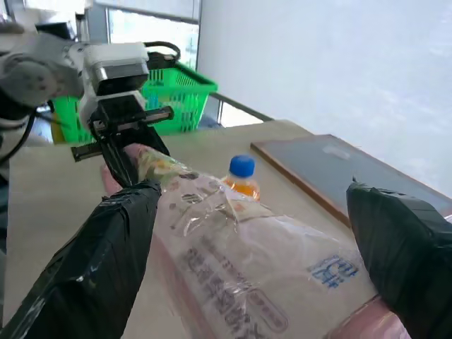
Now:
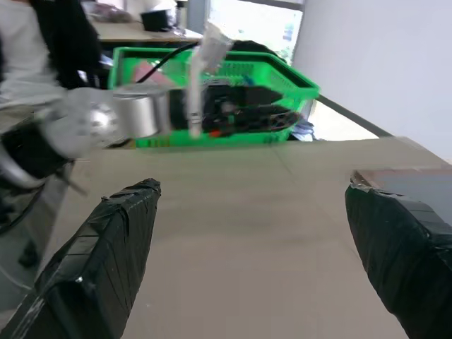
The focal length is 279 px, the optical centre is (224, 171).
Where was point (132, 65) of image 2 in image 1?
hidden
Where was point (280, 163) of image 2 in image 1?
[193, 144]
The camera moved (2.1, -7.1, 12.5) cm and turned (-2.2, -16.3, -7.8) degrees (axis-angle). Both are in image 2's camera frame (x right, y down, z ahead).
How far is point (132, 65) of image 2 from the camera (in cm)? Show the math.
In image 1: hidden, so can't triangulate
Estimated depth ~ 65.4 cm
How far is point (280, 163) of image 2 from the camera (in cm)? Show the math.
In image 1: (193, 144)
Lens distortion: small
Without the rotation = (193, 144) rotated by (2.2, 16.3, 7.8) degrees = (278, 134)
Shift in y = 134 - 163 = -29 px
Pixels from centre = 134 - 171 = -37 px
Depth = (focal length * move down - pixels from centre * move ahead) / shift = (279 * (-7.1) - (-37) * 12.5) / (-29) = (-1980.9 - (-462.5)) / (-29) = -1518.4 / (-29) = 52.4 cm
